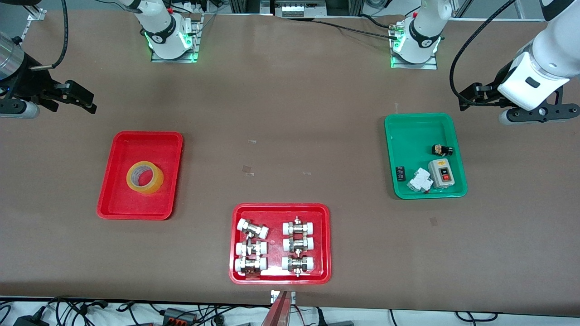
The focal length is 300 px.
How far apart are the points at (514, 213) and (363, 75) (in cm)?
76.3
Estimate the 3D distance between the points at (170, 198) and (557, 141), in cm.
147.9
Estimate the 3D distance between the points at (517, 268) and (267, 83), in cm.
112.6
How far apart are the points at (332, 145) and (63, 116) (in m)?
1.08
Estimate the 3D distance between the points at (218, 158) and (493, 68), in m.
1.21
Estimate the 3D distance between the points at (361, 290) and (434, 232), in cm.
32.8
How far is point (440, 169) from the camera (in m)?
1.05
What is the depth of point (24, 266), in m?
1.00
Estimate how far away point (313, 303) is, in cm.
95.5
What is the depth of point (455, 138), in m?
1.12
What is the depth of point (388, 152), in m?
1.12
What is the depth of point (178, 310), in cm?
95.6
